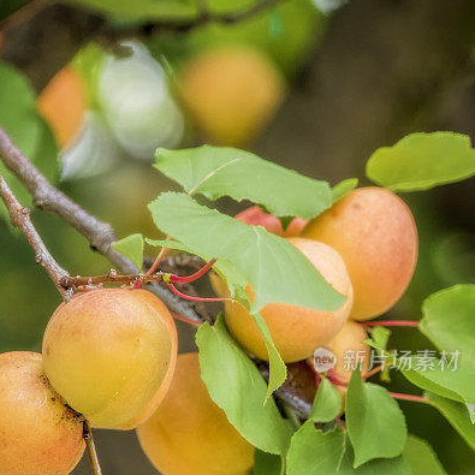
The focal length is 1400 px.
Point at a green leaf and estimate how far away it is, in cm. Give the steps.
Location: (245, 253)
Edge pixels: (152, 202), (337, 306)
Size in pixels = √((337 − 152)² + (306 − 202)²) = 212 px
Physical size ≈ 6.4 cm
Distance from the camera = focal length × physical size ÷ size in pixels = 1400 × 6.4 ÷ 212 = 42.3 cm
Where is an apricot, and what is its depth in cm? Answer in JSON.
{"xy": [10, 429], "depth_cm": 44.1}
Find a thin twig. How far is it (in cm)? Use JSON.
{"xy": [54, 195], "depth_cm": 47.9}
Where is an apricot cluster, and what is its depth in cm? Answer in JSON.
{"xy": [149, 373], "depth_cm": 44.2}
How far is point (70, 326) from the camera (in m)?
0.434
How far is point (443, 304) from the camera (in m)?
0.516
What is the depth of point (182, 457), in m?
0.503
